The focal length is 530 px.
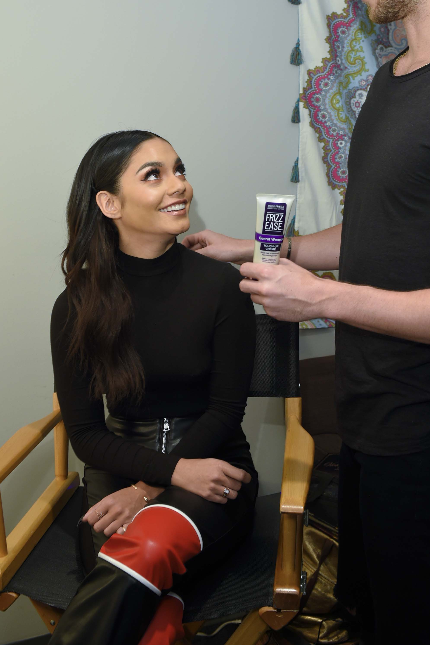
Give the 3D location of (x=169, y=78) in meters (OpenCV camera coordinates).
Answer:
(-0.14, -0.74, 1.61)

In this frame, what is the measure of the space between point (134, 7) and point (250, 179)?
0.62 meters

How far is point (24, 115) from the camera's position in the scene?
148 cm

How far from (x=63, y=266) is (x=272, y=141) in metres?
0.83

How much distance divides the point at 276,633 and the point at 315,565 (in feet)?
0.89

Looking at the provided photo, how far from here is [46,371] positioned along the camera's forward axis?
168 cm

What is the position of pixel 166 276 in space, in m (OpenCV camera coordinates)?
(-0.12, -0.12, 1.31)

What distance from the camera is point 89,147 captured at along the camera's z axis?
60.8 inches

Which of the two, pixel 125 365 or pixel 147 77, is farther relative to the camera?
pixel 147 77

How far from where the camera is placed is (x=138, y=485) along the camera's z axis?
1238 mm

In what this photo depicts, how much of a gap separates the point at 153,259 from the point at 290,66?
93 centimetres

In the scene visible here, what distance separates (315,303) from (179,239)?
0.94 m

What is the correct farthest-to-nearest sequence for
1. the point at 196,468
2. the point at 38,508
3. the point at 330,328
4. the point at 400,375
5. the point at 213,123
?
the point at 330,328
the point at 213,123
the point at 38,508
the point at 196,468
the point at 400,375

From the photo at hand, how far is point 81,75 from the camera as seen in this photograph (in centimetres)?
151

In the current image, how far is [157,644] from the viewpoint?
96 centimetres

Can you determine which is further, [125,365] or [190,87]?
[190,87]

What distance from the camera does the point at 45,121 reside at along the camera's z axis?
1.50m

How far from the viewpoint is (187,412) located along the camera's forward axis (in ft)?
4.40

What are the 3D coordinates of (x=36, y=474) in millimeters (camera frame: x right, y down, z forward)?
(-582, 496, 1729)

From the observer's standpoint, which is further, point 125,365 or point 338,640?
point 338,640

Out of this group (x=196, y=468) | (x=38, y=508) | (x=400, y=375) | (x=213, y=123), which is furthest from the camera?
(x=213, y=123)

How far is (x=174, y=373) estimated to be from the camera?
1.29 meters

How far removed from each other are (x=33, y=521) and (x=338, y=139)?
150 cm
